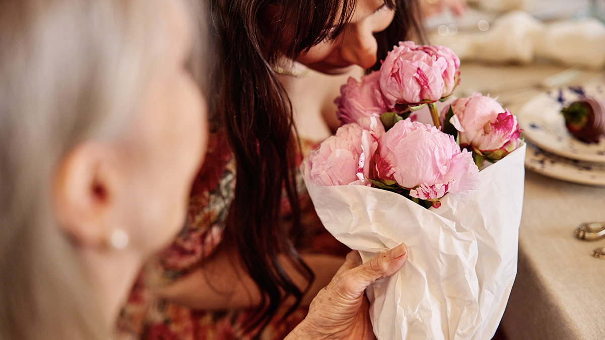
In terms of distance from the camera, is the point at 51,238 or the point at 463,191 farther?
the point at 463,191

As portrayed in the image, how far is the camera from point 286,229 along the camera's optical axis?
0.90 metres

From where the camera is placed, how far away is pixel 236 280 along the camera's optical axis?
2.85 feet

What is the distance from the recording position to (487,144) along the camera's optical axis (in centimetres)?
51

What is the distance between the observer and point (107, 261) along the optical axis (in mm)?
424

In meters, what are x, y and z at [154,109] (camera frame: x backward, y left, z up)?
(-0.41, 0.14, 0.06)

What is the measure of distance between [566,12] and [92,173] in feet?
4.70

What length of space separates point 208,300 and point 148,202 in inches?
18.7

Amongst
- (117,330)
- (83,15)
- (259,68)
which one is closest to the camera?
(83,15)

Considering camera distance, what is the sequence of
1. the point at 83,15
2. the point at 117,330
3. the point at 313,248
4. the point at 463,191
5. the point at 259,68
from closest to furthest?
1. the point at 83,15
2. the point at 463,191
3. the point at 259,68
4. the point at 117,330
5. the point at 313,248

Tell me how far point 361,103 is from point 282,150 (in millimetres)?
185

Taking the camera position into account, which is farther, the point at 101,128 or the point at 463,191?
the point at 463,191

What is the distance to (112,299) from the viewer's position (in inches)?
18.1

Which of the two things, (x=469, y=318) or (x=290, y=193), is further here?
(x=290, y=193)

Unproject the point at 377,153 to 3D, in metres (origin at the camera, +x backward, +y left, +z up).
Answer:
(-0.51, -0.09, 0.02)

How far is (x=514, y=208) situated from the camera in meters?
0.52

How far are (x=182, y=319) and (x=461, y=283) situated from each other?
581mm

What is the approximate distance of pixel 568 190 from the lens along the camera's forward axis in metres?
0.71

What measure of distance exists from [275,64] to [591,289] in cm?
52

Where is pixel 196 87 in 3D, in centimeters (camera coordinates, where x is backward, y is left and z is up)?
(-55, 13, 10)

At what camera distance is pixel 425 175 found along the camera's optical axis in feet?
1.51

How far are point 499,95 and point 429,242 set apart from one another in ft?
2.18

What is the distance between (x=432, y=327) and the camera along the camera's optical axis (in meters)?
0.50
